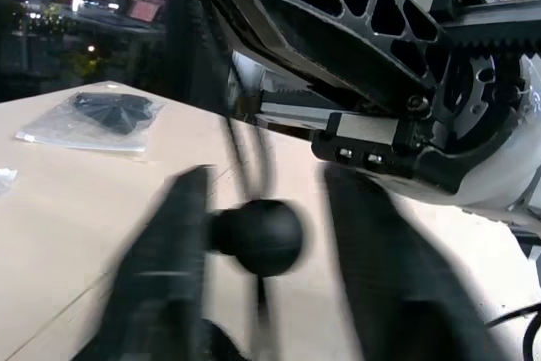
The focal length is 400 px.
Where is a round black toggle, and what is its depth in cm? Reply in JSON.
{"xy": [255, 237], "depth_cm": 9.4}
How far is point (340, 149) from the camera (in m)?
0.103
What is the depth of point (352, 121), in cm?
10.0
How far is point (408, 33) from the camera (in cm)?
8.2
